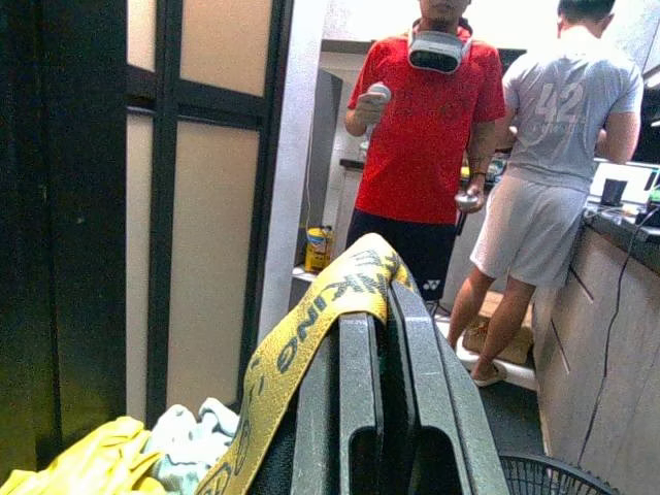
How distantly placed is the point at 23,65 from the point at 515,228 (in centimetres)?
153.8

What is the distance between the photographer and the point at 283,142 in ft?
3.961

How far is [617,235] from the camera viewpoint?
114.5 cm

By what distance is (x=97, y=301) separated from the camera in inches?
18.91

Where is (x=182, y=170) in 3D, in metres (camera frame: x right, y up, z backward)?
(-0.332, 0.171, -0.936)

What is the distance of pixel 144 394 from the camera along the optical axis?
1001 mm

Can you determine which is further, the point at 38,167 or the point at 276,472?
the point at 38,167

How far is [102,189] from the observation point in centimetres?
45.4

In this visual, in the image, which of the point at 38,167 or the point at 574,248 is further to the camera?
the point at 574,248

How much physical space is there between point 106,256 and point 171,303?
556 millimetres

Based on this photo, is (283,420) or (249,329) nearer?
(283,420)

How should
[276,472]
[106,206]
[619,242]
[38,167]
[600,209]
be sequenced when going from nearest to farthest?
1. [276,472]
2. [38,167]
3. [106,206]
4. [619,242]
5. [600,209]

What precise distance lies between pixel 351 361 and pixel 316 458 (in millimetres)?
17

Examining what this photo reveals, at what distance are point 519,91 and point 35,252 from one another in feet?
5.104

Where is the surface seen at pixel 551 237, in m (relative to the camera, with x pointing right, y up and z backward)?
(0.807, 0.033, -1.507)

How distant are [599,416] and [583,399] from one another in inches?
5.36

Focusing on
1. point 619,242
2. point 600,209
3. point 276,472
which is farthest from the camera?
point 600,209

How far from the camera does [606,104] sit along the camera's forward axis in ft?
4.541

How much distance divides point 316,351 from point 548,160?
1.625 meters

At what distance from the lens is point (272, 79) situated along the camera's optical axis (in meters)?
1.106

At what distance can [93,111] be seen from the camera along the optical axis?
422 mm

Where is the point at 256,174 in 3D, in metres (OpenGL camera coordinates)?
(-0.203, 0.199, -1.156)

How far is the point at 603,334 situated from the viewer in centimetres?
110.5
